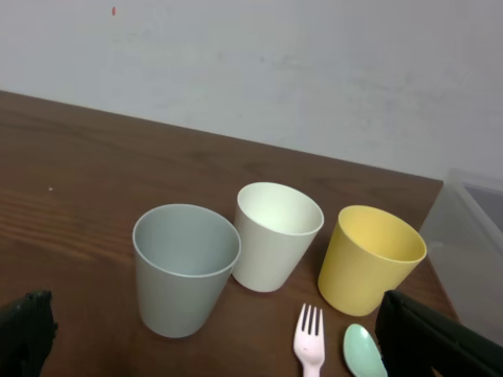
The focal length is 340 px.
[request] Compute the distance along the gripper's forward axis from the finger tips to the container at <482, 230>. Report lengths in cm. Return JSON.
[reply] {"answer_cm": 20}
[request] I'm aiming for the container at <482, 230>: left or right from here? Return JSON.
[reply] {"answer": "right"}
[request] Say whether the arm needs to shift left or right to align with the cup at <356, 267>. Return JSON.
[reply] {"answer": "right"}
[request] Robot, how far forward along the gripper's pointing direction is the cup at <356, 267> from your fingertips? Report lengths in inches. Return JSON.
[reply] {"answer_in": 6}
